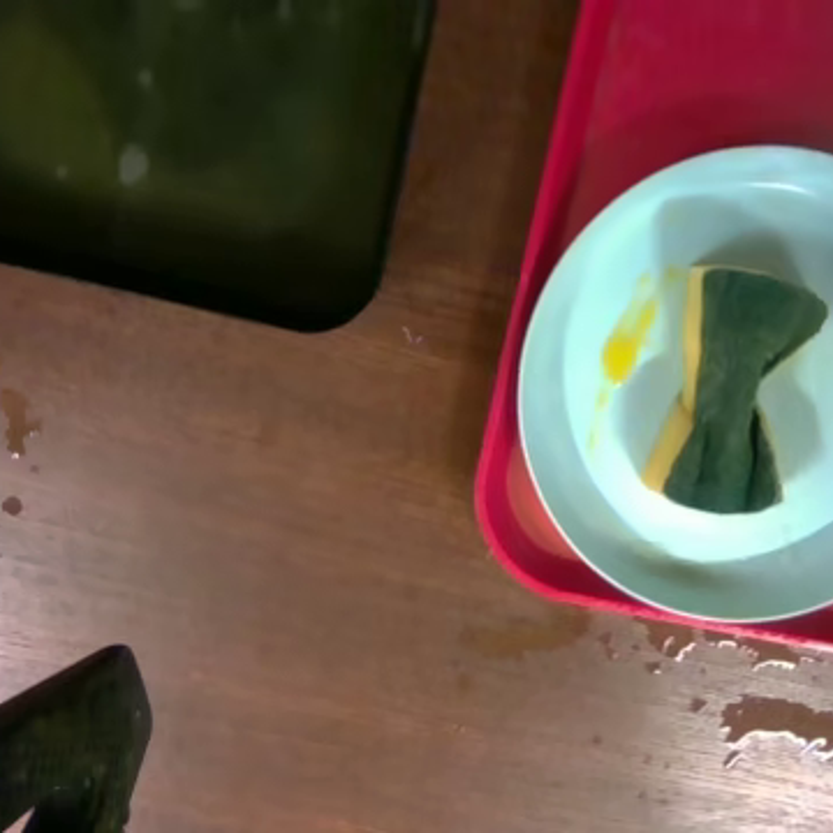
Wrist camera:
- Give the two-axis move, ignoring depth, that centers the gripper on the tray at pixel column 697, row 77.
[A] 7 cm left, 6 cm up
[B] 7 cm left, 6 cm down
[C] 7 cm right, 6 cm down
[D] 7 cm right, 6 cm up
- [D] 7 cm right, 6 cm up
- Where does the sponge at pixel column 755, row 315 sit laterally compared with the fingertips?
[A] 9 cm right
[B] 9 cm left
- [A] 9 cm right
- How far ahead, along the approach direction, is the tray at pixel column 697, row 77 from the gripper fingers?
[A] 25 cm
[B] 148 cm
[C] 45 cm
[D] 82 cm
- [A] 25 cm
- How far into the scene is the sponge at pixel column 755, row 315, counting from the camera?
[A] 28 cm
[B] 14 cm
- [A] 28 cm
